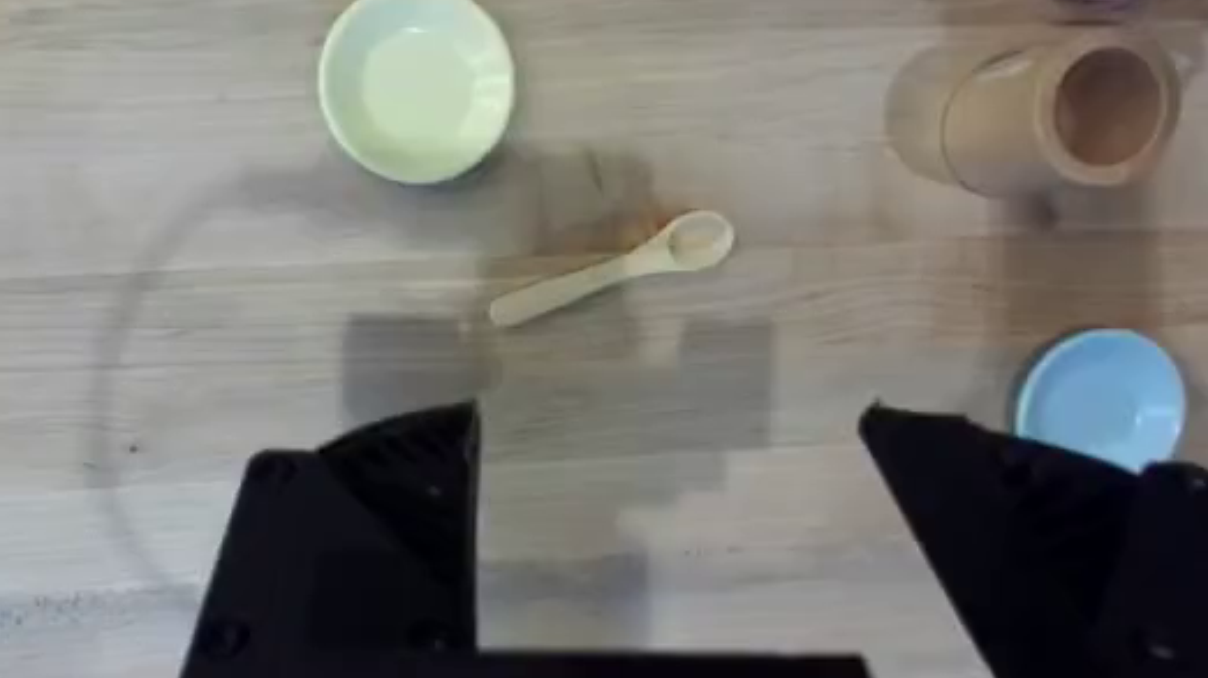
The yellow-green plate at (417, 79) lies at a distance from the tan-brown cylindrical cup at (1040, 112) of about 241 mm.
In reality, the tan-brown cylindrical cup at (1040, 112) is 56 mm wide.
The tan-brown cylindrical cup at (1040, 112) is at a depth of 318 mm.
